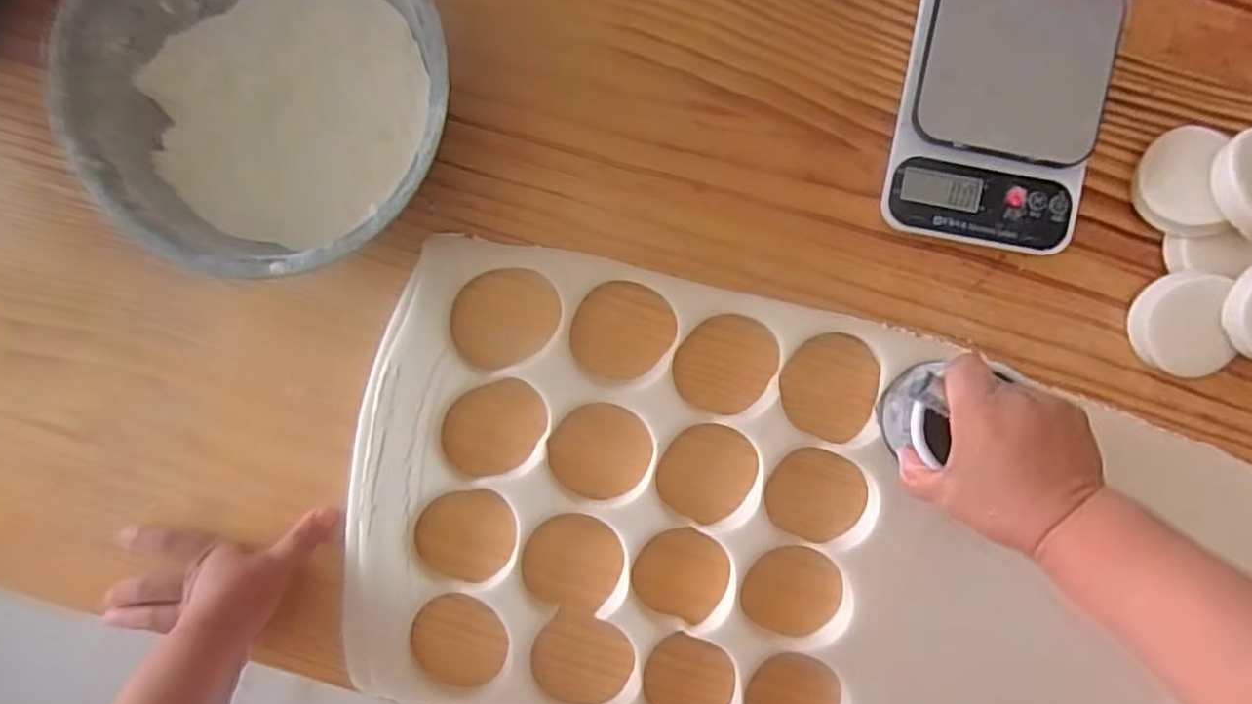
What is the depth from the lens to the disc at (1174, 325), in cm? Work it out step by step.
Edges: (1127, 336), (1227, 336)
True size across the line of sight ≈ 7.5 cm
Size in pixels = 1227 − 1127 = 100 px
Focal length ≈ 690 px
Depth = focal length × true size ÷ size in pixels = 690 × 7.5 ÷ 100 = 51.8 cm
